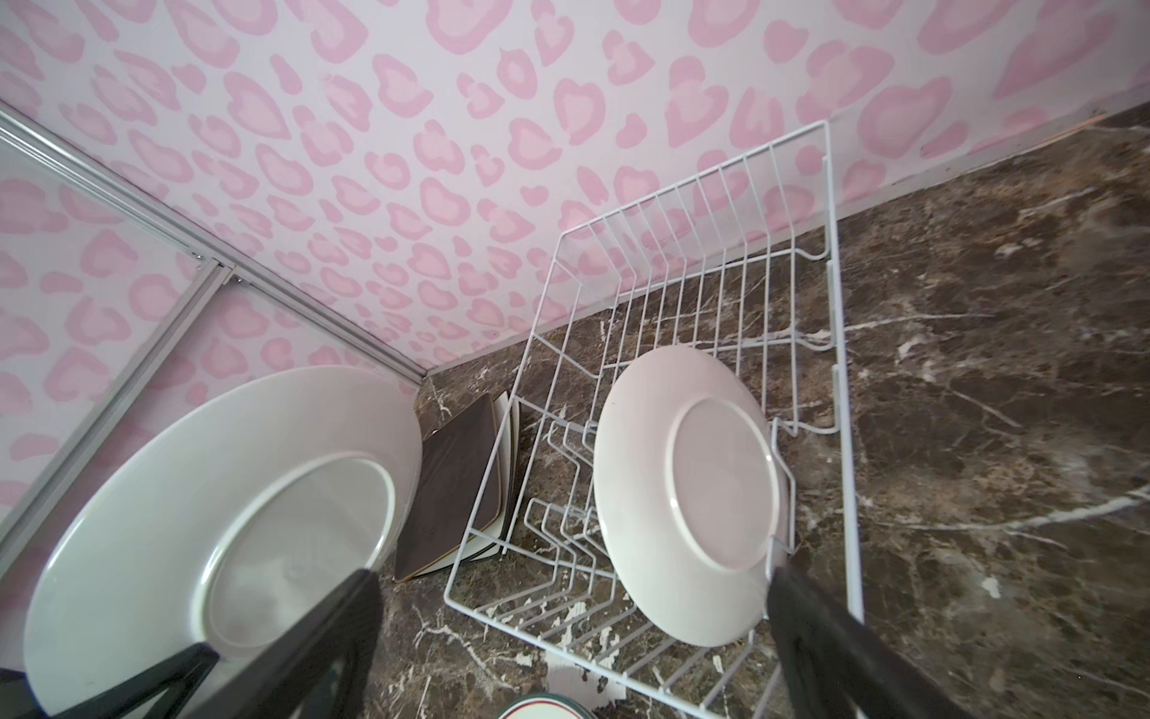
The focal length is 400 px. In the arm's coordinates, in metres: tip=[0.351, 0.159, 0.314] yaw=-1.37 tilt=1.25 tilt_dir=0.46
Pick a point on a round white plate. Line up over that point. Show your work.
Round white plate: pixel (689, 488)
Going straight down, the gripper lands at: (831, 671)
Offset right in the image: about -0.026 m
Offset up in the image: about 0.086 m
Image right, in the arm's axes = (cos(yaw), sin(yaw)) = (cos(-1.37), sin(-1.37)) = (0.199, -0.980)
Image up, in the arm's axes = (-sin(yaw), cos(yaw)) = (0.980, 0.199)
Move = offset right * image right + offset up * image up = -0.026 * (0.199, -0.980) + 0.086 * (0.980, 0.199) = (0.079, 0.043) m
New position = tip + move = (0.351, 0.159) + (0.079, 0.043) = (0.430, 0.202) m
Length of the move = sqrt(0.079^2 + 0.043^2) = 0.090 m
Lined up before moving (within 0.02 m)? 0.090 >= 0.02, so no
